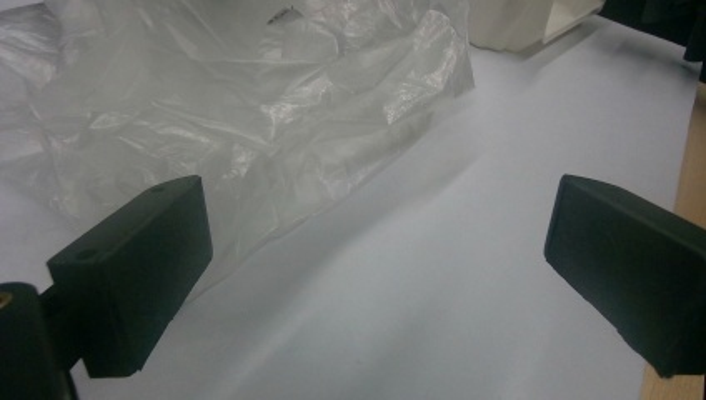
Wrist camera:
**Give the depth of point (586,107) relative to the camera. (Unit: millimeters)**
About 322 mm.

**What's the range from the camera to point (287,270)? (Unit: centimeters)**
About 15.0 cm.

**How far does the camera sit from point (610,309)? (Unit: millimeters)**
About 72 mm.

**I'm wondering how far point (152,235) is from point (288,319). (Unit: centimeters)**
About 7.8 cm.

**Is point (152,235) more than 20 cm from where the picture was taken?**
No.

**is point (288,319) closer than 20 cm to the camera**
Yes.

